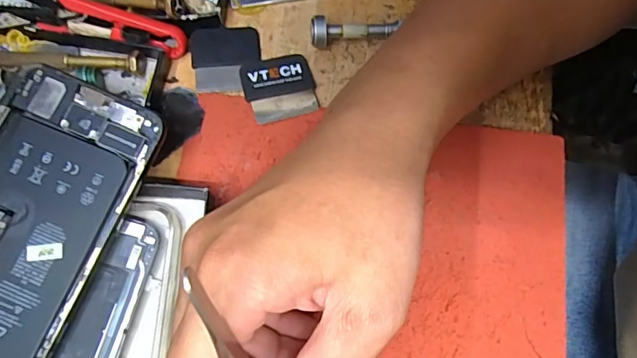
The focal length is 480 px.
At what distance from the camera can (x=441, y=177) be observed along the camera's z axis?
0.251m

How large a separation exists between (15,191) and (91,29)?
106 millimetres

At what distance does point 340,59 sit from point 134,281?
0.165 meters

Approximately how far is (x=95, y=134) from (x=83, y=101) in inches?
0.71

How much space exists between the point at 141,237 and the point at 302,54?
13.9 centimetres

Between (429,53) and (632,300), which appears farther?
(632,300)

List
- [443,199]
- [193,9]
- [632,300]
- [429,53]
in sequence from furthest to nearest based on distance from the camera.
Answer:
[632,300], [193,9], [443,199], [429,53]

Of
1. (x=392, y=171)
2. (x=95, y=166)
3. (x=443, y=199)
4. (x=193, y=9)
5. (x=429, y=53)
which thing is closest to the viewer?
(x=392, y=171)

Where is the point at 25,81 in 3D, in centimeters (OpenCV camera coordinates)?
(-14.0, -4.7, 22.8)

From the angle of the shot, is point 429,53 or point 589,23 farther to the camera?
point 589,23

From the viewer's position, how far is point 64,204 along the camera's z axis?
0.217 metres

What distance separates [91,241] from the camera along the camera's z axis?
0.215 m

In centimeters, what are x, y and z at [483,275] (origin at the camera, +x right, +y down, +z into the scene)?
(8.2, 4.8, 23.5)

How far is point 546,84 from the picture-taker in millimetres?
268

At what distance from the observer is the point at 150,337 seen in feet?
0.738

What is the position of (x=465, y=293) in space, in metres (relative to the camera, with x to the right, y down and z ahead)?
(0.072, 0.056, 0.233)

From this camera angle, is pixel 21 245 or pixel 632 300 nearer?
pixel 21 245

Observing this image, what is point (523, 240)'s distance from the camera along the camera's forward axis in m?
0.239

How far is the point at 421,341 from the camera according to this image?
227 mm

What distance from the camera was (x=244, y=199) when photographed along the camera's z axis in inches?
6.94

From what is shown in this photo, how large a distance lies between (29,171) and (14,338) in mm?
73

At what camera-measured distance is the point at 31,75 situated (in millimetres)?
228

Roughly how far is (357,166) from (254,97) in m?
0.115
